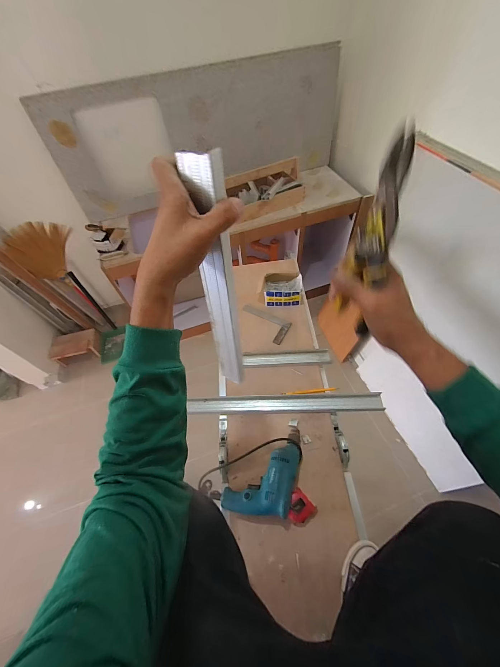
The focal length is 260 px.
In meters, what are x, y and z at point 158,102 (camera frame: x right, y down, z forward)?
(-0.461, -1.160, 1.329)

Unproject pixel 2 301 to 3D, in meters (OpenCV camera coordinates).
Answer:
(-1.476, -0.191, 1.576)

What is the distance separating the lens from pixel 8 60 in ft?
3.869

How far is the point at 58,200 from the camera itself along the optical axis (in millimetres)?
1629

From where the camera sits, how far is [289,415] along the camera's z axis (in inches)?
30.88

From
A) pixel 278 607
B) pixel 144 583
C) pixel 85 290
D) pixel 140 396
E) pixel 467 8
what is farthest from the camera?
pixel 85 290

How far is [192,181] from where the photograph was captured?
28.8cm

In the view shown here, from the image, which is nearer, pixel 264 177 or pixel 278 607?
pixel 278 607

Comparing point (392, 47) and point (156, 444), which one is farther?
point (392, 47)

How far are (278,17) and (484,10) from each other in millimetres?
889

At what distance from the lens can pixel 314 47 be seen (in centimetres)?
135.0

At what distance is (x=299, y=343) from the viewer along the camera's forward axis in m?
0.890

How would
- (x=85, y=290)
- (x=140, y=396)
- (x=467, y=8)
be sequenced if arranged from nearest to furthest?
1. (x=140, y=396)
2. (x=467, y=8)
3. (x=85, y=290)

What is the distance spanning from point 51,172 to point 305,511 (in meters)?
2.061

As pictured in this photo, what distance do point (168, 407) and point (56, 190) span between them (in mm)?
1912

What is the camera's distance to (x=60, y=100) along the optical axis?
1.160 meters

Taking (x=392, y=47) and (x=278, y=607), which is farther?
(x=392, y=47)

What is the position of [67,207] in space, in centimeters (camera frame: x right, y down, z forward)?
(-114.0, -79.0, 165.6)

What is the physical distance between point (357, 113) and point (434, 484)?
2141 mm

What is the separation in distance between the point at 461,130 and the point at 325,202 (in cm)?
74.4

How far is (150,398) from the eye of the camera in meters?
0.308

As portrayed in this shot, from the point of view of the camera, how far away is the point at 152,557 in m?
0.245

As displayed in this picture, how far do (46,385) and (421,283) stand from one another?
2431mm
